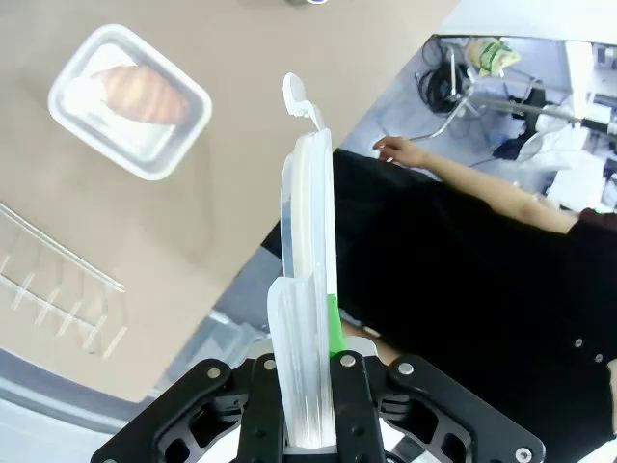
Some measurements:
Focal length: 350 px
The range offset of pixel (x=432, y=62) beyond pixel (x=159, y=39) is 1.5 metres.
The depth of pixel (x=504, y=147) exceeds that of pixel (x=137, y=185) by 2.0 metres.
The z-distance from the camera to pixel (x=277, y=164) is 0.6 metres.
Pixel (x=518, y=23) has a depth from the camera of 1.3 metres.
In this image, the depth of pixel (x=500, y=172) is roughly 2.8 metres.
